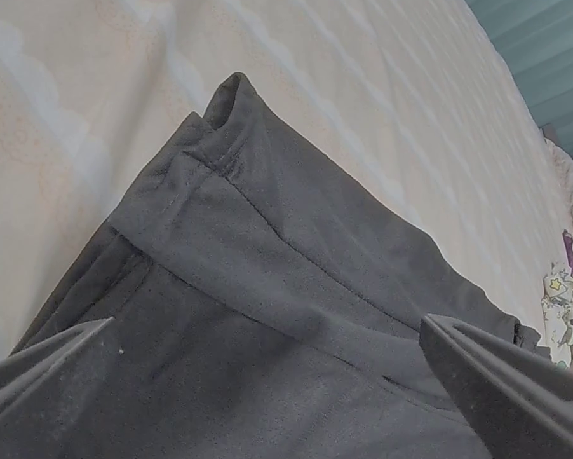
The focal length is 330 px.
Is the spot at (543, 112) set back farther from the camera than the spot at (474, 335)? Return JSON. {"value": true}
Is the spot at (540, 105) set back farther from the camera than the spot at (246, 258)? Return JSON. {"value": true}
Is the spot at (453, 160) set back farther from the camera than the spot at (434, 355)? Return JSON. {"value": true}
